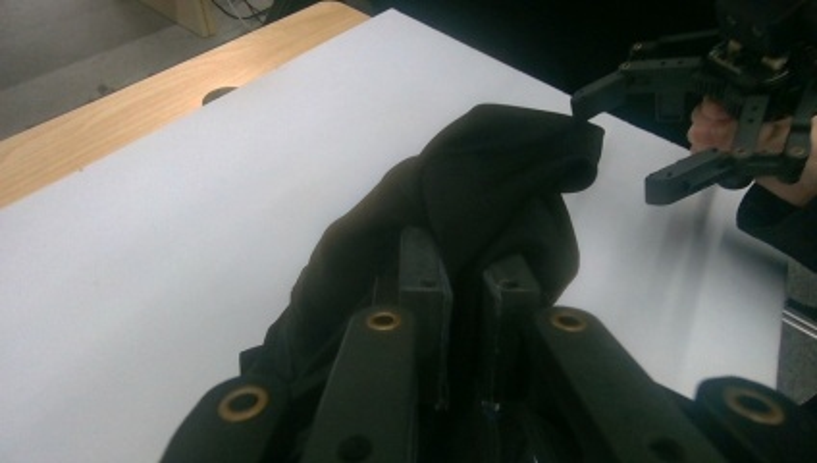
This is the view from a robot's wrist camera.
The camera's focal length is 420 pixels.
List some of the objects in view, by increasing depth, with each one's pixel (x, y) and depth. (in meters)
black cloth: [488, 188]; 0.117 m
white board: [133, 284]; 0.270 m
black cloth: [790, 230]; 0.292 m

